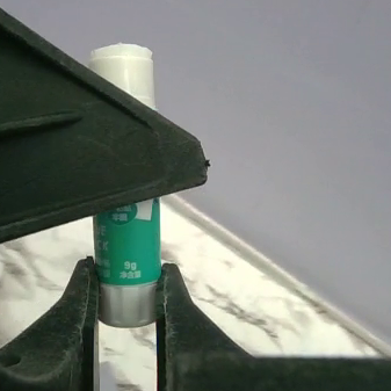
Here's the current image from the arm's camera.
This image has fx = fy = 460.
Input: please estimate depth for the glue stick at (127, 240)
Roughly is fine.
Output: Around 12 cm
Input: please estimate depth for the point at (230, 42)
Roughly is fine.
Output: Around 51 cm
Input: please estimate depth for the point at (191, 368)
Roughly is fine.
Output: Around 3 cm
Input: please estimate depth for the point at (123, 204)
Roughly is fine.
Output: Around 11 cm
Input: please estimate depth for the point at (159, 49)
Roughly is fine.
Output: Around 56 cm
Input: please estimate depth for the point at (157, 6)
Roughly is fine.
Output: Around 54 cm
